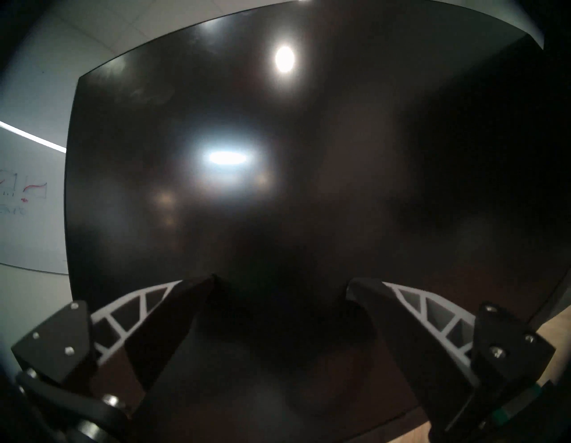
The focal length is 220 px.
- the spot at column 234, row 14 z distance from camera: 7 in
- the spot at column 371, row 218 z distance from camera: 5 in
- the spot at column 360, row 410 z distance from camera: 4 in
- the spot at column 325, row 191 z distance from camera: 5 in
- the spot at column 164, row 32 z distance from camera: 56 in
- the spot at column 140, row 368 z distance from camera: 2 in
